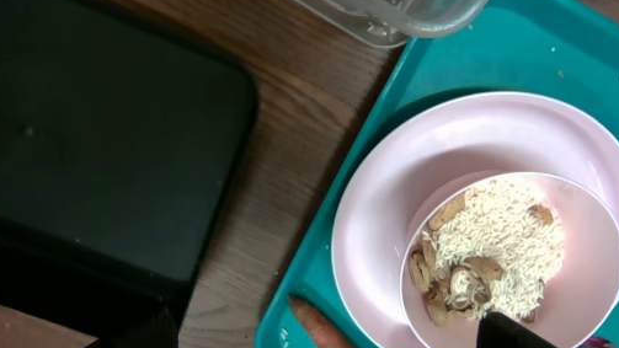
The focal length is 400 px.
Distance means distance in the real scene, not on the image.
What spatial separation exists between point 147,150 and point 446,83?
0.185m

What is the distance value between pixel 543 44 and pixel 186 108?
0.692 feet

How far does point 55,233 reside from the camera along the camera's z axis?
0.890ft

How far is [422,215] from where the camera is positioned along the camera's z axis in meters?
0.228

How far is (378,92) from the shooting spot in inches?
9.36

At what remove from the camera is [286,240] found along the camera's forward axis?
266 millimetres

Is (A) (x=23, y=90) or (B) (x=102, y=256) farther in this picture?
(B) (x=102, y=256)

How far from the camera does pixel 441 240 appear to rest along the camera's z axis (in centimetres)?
22.8

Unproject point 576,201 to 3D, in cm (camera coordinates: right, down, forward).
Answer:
(15.2, 1.5, 21.8)

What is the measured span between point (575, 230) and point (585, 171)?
0.117ft

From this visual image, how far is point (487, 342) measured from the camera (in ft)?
0.286

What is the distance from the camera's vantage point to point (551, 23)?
0.215 meters

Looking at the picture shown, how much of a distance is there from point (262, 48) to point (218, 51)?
0.026m

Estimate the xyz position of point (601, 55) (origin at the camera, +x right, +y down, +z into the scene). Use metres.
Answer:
(0.165, -0.067, 0.219)

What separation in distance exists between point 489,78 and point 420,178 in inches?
2.78

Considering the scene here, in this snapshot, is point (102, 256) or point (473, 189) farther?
point (102, 256)

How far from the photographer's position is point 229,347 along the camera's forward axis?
291mm

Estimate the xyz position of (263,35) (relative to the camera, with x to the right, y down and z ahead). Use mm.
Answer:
(-26, -80, 234)

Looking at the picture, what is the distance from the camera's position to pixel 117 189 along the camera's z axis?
261 mm

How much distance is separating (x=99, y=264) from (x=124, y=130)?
0.096 m
